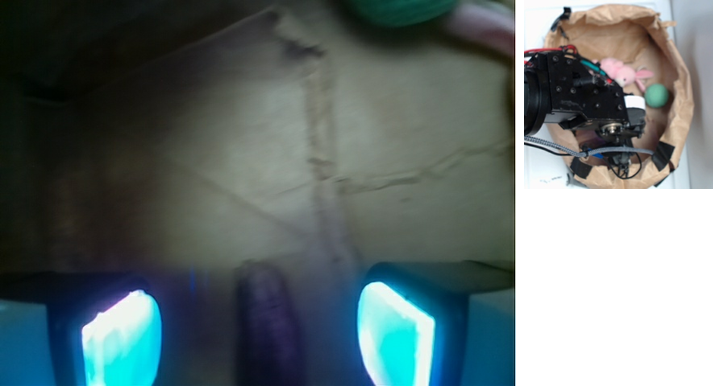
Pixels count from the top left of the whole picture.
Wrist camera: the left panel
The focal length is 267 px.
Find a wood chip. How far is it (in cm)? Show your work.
Location: (270, 323)
Edge pixels: (237, 325), (299, 324)
Apparent size = √((299 - 237)² + (325 - 324)²) = 62 px
Physical size ≈ 2.1 cm
Distance from the camera = focal length · physical size / apparent size = 267 · 2.1 / 62 = 9.0 cm
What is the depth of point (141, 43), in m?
0.089
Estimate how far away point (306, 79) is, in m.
0.083
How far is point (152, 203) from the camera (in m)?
0.097
